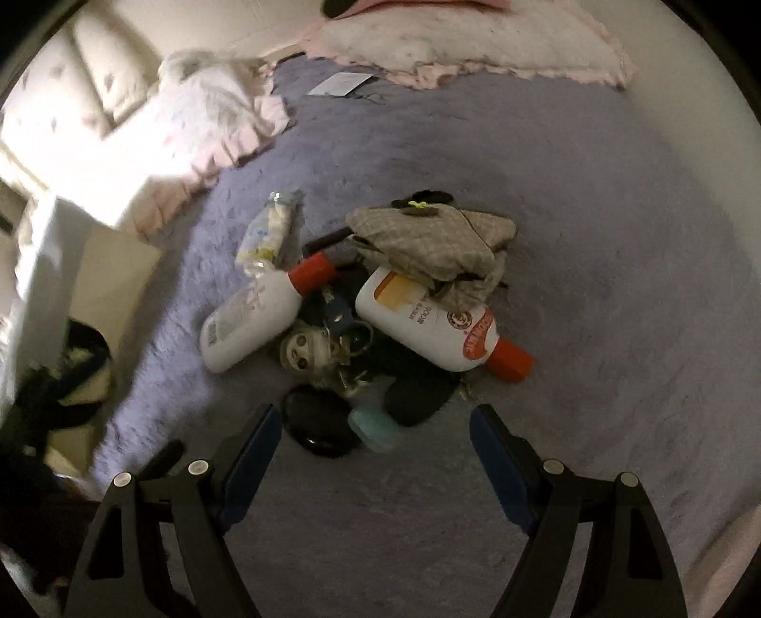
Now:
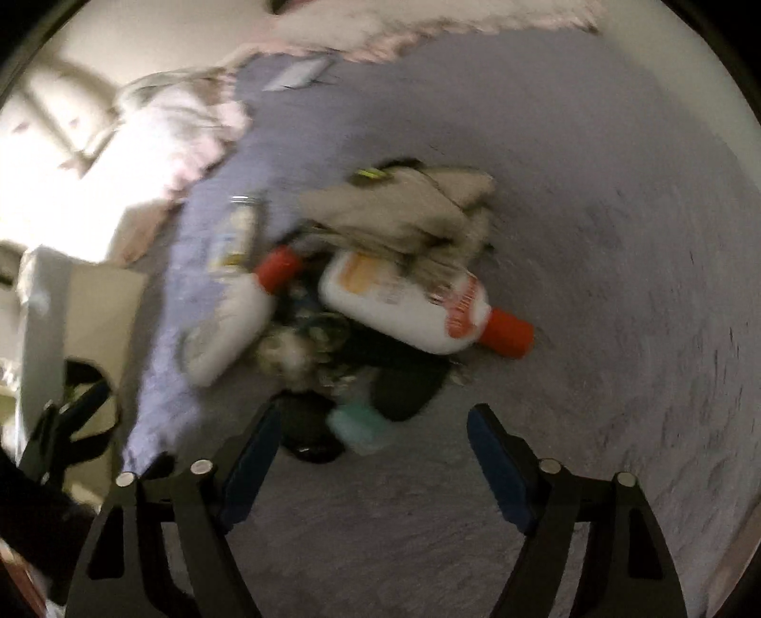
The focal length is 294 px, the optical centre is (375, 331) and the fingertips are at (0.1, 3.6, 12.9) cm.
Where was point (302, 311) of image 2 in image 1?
[333, 315]
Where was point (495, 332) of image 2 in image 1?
[499, 359]
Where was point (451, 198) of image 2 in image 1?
[484, 239]
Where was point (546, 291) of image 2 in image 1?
[545, 329]
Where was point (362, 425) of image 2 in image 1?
[375, 426]
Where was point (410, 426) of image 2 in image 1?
[416, 432]
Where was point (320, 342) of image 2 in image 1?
[345, 346]
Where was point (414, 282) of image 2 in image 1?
[440, 306]
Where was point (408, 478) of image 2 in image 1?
[410, 479]
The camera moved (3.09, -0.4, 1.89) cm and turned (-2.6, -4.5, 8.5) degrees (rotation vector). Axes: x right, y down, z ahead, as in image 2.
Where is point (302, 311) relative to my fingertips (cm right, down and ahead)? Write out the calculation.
Match in image 1: (333, 315)
Lens distortion: small
Corrected for the turn = (333, 315) rotated by (2.6, 4.5, -8.5) degrees = (353, 306)
Disparity in x = 353 - 302 = 51 px
Pixels from centre = 353 - 375 = -22 px
Depth = (focal length * move right - pixels from centre * move ahead) / disparity = (294 * 3.09 - (-22) * 1.89) / 51 = (908.46 - (-41.58)) / 51 = 950.04 / 51 = 18.6 cm
Right of the camera = (x - centre x) * depth / focal length = (302 - 375) * 18.6 / 294 = -4.6 cm
Down from the camera = (y - centre y) * depth / focal length = (311 - 331) * 18.6 / 294 = -1.3 cm
From the fingertips = (right, down, depth) - fingertips = (-4.6, -1.3, 18.6) - (0.1, 3.6, 12.9) = (-4.7, -4.9, 5.7) cm
Between the fingers? no
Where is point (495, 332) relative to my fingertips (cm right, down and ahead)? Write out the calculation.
Match in image 1: (499, 359)
Lens distortion: too large to triangulate
Depth: about 15.5 cm
Right of the camera: about 6.7 cm
Down from the camera: about 0.1 cm
From the fingertips = (right, down, depth) - fingertips = (6.7, 0.1, 15.5) - (0.1, 3.6, 12.9) = (6.6, -3.5, 2.6) cm
Between the fingers? no
